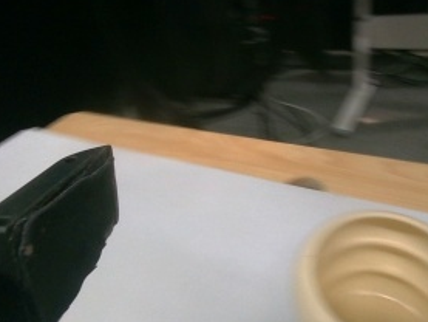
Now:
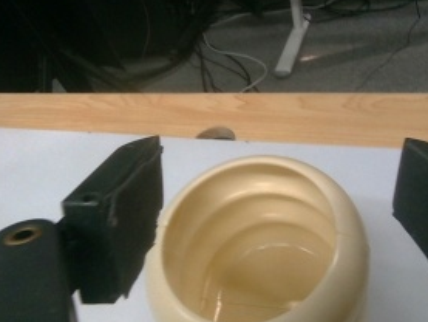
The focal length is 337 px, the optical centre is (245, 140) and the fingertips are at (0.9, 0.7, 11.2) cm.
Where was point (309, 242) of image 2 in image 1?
[413, 300]
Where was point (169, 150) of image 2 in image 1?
[266, 191]
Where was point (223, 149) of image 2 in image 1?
[321, 198]
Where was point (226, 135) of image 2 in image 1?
[318, 186]
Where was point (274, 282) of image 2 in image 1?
out of view
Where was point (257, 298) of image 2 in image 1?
out of view
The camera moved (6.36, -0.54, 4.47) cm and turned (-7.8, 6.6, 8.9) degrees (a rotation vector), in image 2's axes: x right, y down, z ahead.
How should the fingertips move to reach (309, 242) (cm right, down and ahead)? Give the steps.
Match in image 1: (413, 300)
Lens distortion: small
With the camera's turn undone = (413, 300) rotated by (7.8, -6.6, -8.9) degrees = (377, 219)
Disparity in x = 377 - 309 = 68 px
Pixels from centre = 377 - 245 = 132 px
Depth = (focal length × move right - pixels from centre × move ahead) / disparity = (337 × 6.36 - 132 × 4.47) / 68 = (2143.32 - 590.04) / 68 = 1553.28 / 68 = 22.8 cm
Right of the camera = (x - centre x) × depth / focal length = (309 - 245) × 22.8 / 337 = 4.3 cm
Down from the camera = (y - centre y) × depth / focal length = (242 - 140) × 22.8 / 337 = 6.9 cm
Offset = (right, down, depth) - fingertips = (4.3, 6.9, 22.8) - (0.9, 0.7, 11.2) = (3.4, 6.2, 11.6) cm
Between the fingers? no
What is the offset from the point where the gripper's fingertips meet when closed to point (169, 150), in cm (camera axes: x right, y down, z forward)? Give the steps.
Match in image 1: (266, 191)
Lens distortion: small
With the camera's turn undone = (266, 191) rotated by (7.8, -6.6, -8.9) degrees = (231, 144)
Disparity in x = 231 - 169 = 62 px
Pixels from centre = 231 - 245 = -14 px
Depth = (focal length × move right - pixels from centre × move ahead) / disparity = (337 × 6.36 - (-14) × 4.47) / 62 = (2143.32 - (-62.58)) / 62 = 2205.9 / 62 = 35.6 cm
Right of the camera = (x - centre x) × depth / focal length = (169 - 245) × 35.6 / 337 = -8.0 cm
Down from the camera = (y - centre y) × depth / focal length = (150 - 140) × 35.6 / 337 = 1.1 cm
Offset = (right, down, depth) - fingertips = (-8.0, 1.1, 35.6) - (0.9, 0.7, 11.2) = (-8.9, 0.4, 24.4) cm
Between the fingers? no
